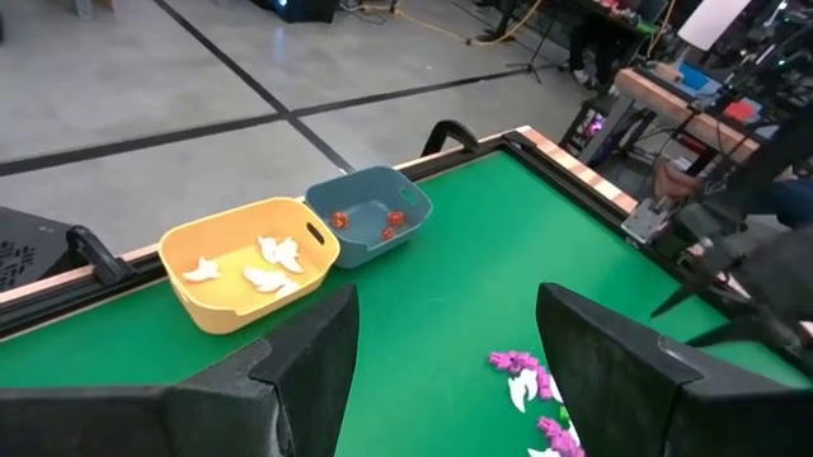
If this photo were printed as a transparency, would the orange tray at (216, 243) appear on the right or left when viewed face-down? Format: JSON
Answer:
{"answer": "right"}
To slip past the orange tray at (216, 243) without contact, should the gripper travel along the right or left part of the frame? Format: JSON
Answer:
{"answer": "right"}
